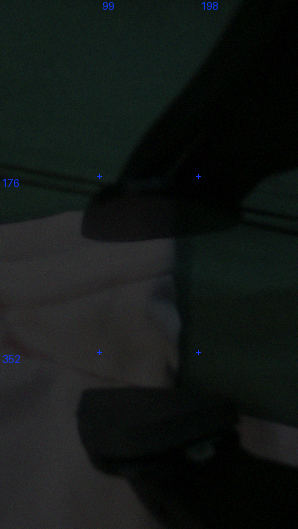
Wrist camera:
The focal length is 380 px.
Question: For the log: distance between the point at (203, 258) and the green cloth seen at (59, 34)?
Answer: 121 millimeters

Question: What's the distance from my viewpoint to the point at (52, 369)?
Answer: 157 millimeters

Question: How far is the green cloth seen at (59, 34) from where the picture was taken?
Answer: 185 millimeters

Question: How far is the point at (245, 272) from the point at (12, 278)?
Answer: 104 millimeters

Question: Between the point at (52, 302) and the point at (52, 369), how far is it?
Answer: 29 millimeters

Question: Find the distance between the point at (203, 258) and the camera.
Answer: 173 millimeters

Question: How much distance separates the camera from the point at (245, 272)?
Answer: 174 millimeters

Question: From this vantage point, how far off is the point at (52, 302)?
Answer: 162 millimeters

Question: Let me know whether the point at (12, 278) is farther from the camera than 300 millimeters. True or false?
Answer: false

